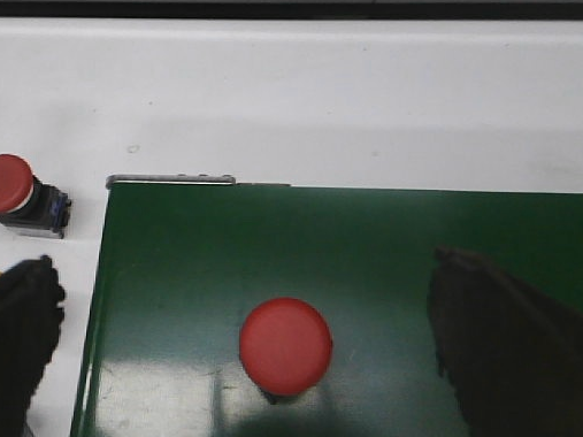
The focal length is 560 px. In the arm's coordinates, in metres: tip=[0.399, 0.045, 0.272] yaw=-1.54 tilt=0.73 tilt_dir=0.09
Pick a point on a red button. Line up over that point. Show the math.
Red button: at (284, 332)
Where the gripper would land: (247, 360)
Offset right in the image ≈ 0.016 m
Offset up in the image ≈ 0.013 m
Image right, in the arm's axes = (cos(yaw), sin(yaw)) = (cos(-1.54), sin(-1.54)) = (0.031, -1.000)
Image up, in the arm's axes = (-sin(yaw), cos(yaw)) = (1.000, 0.031)
Move = offset right × image right + offset up × image up = 0.016 × (0.031, -1.000) + 0.013 × (1.000, 0.031) = (0.013, -0.016) m
Goal = tip + move = (0.399, 0.045) + (0.013, -0.016) = (0.412, 0.029) m
Distance to move = √(0.013² + (-0.016)²) = 0.021 m
Lined up before moving (within 0.02 m)? 0.021 ≥ 0.02, so no
